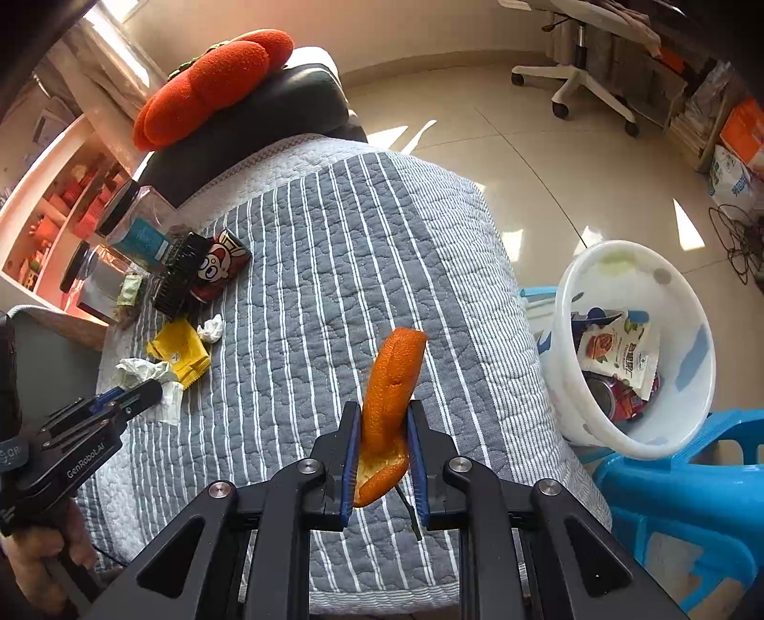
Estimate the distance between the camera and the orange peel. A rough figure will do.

About 11 cm.

